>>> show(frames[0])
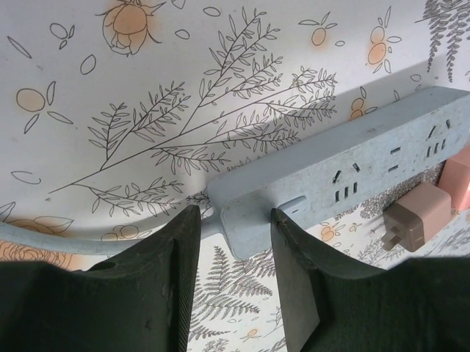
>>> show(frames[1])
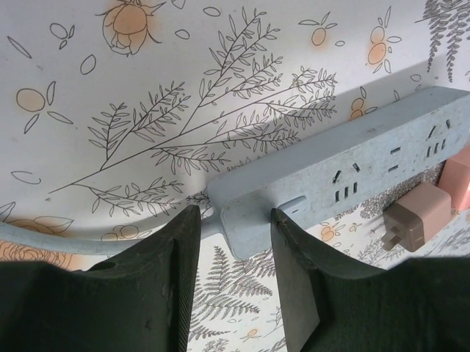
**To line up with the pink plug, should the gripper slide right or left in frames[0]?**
right

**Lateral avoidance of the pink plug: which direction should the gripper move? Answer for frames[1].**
left

